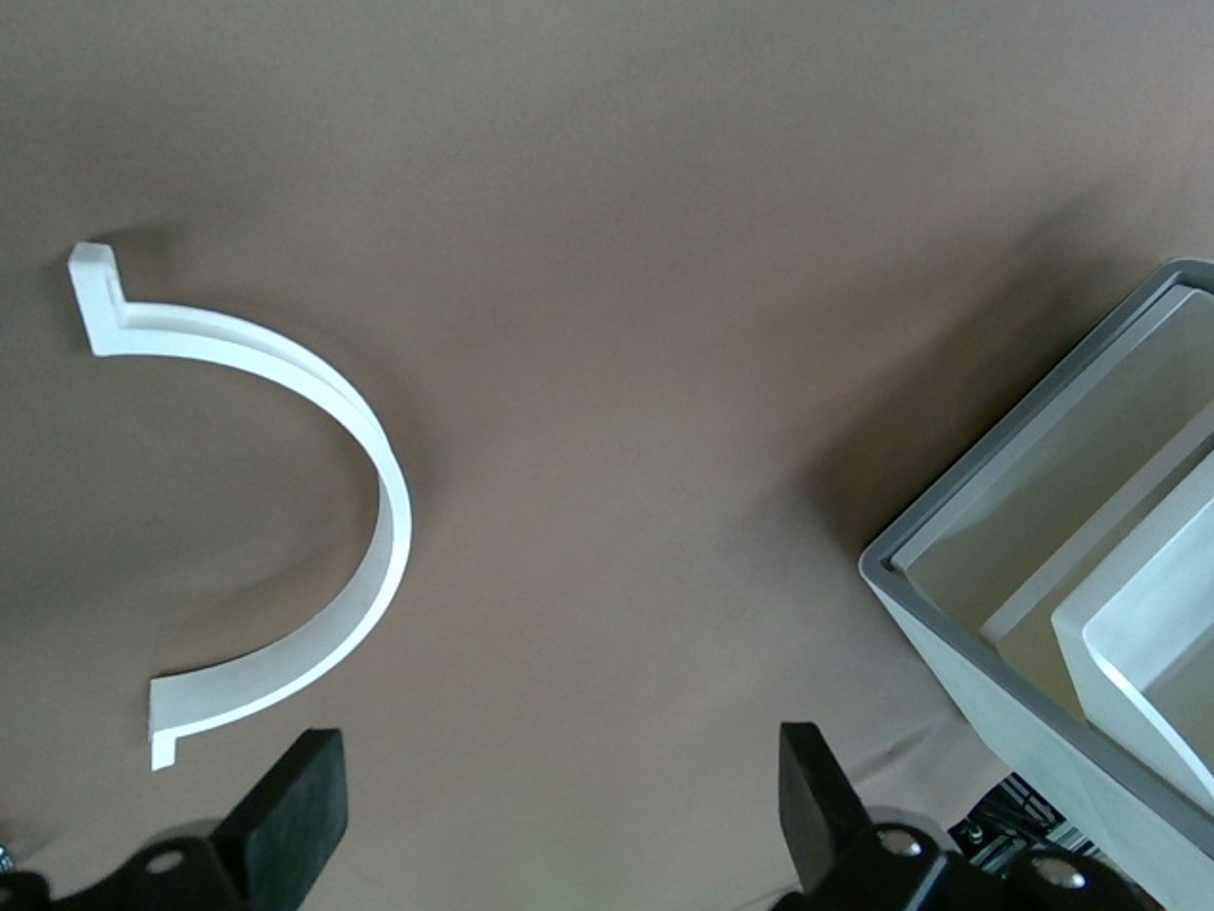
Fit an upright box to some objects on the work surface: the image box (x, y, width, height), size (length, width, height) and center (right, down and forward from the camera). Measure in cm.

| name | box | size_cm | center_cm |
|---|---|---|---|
| white curved plastic part | [68, 243, 344, 526] | [19.1, 9.1, 2.2] | [-11.9, 2.6, 25.9] |

